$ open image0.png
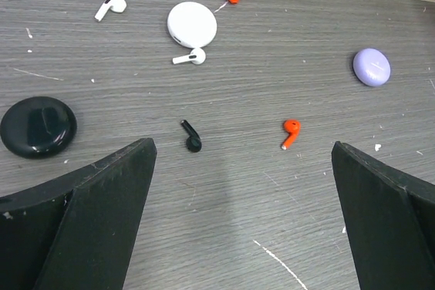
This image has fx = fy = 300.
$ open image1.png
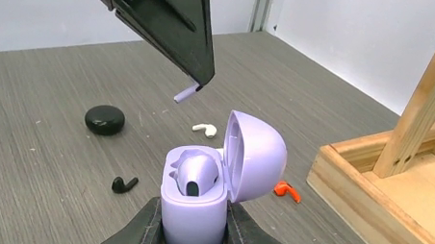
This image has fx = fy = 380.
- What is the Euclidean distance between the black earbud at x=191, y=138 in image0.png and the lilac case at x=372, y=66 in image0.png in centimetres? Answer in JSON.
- {"answer_cm": 23.3}
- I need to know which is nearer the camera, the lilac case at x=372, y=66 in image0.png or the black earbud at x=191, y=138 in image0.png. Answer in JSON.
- {"answer": "black earbud"}
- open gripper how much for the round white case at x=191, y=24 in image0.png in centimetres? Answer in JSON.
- {"answer_cm": 4.9}
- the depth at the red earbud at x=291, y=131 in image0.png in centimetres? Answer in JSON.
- {"answer_cm": 30.8}
